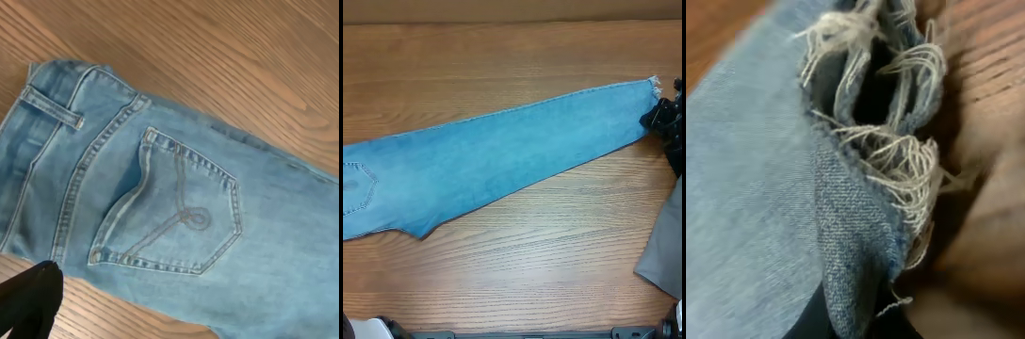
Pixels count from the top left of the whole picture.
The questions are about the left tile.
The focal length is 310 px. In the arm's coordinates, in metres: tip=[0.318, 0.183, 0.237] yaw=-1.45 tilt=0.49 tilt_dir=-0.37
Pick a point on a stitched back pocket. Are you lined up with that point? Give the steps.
Stitched back pocket: at (175, 212)
Spot straight below the gripper: (147, 195)
Gap right in the image ≈ 0.031 m
Gap up in the image ≈ -0.020 m
Image right, in the arm's axes = (cos(yaw), sin(yaw)) = (cos(-1.45), sin(-1.45)) = (0.121, -0.993)
Image up, in the arm's axes = (-sin(yaw), cos(yaw)) = (0.993, 0.121)
Move = gap right × image right + gap up × image up = 0.031 × (0.121, -0.993) + (-0.020) × (0.993, 0.121) = (-0.016, -0.033) m
Target = tip + move = (0.318, 0.183) + (-0.016, -0.033) = (0.302, 0.150) m
Distance to move = √((-0.016)² + (-0.033)²) = 0.037 m
Lined up (within 0.02 m)? 0.037 ≥ 0.02, so no
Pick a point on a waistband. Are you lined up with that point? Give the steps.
Waistband: at (53, 103)
Spot straight below the gripper: (147, 195)
Gap right in the image ≈ -0.094 m
Gap up in the image ≈ 0.093 m
Image right, in the arm's axes = (cos(yaw), sin(yaw)) = (cos(-1.45), sin(-1.45)) = (0.121, -0.993)
Image up, in the arm's axes = (-sin(yaw), cos(yaw)) = (0.993, 0.121)
Move = gap right × image right + gap up × image up = -0.094 × (0.121, -0.993) + 0.093 × (0.993, 0.121) = (0.081, 0.105) m
Target = tip + move = (0.318, 0.183) + (0.081, 0.105) = (0.399, 0.288) m
Distance to move = √(0.081² + 0.105²) = 0.133 m
Lined up (within 0.02 m)? 0.133 ≥ 0.02, so no
